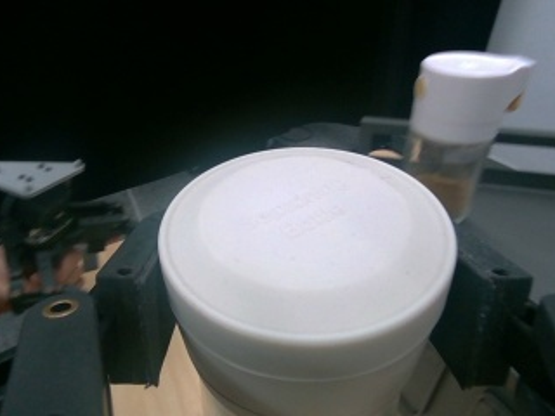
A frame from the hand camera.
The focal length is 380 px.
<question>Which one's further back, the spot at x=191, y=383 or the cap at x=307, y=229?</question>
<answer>My answer is the spot at x=191, y=383.</answer>
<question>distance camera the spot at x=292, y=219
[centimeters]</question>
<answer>Its depth is about 8.3 cm.</answer>
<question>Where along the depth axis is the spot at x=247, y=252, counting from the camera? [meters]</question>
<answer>The depth is 0.077 m.</answer>
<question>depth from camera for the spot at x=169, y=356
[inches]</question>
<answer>That's 15.0 in.</answer>
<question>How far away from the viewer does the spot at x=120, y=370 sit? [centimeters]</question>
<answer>Estimated at 7.9 cm.</answer>
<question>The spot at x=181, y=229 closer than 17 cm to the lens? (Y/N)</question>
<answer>Y</answer>
